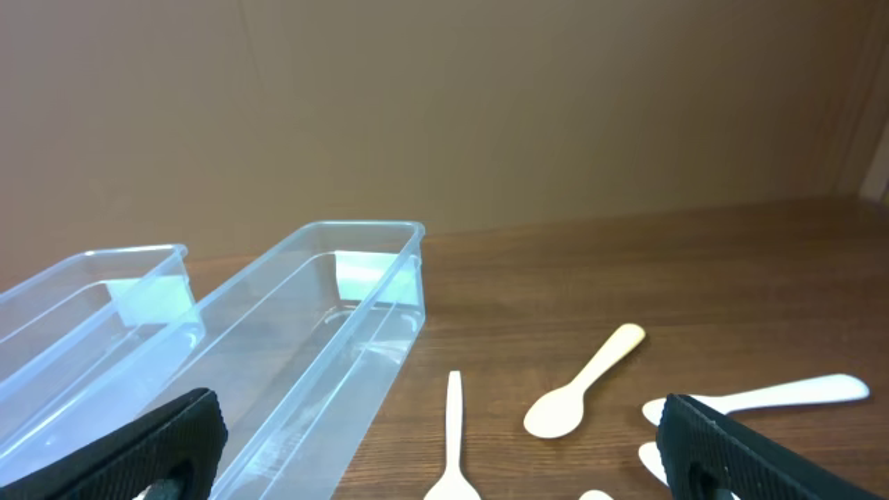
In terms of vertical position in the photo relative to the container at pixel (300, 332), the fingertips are further down.
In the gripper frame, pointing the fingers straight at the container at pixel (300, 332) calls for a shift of 0.137 metres to the left and 0.183 metres down.
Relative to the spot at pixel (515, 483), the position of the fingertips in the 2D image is higher.
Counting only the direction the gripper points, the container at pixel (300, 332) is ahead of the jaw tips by 0.289 metres.
